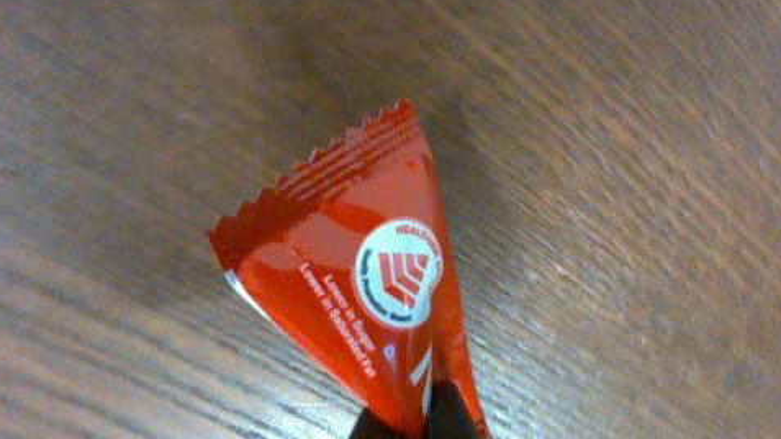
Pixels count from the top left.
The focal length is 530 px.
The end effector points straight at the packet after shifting 10 millimeters left and 39 millimeters up.
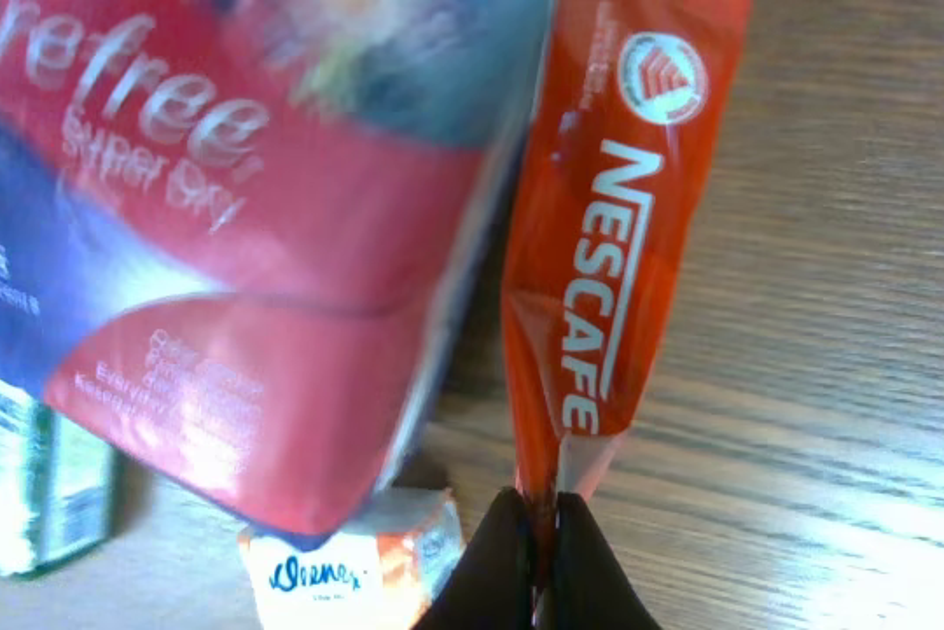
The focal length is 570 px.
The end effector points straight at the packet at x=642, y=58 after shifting 21 millimeters right and 70 millimeters up.
